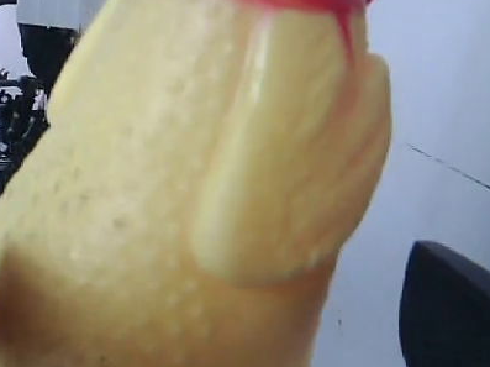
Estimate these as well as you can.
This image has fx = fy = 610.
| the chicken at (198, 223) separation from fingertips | 3 cm |
